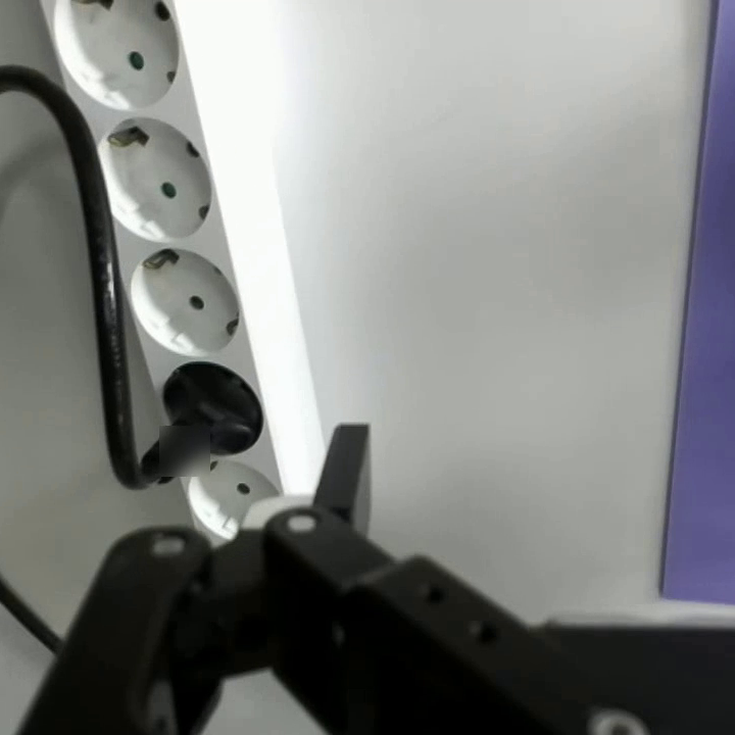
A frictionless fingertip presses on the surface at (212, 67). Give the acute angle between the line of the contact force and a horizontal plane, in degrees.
3

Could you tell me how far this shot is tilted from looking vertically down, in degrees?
32

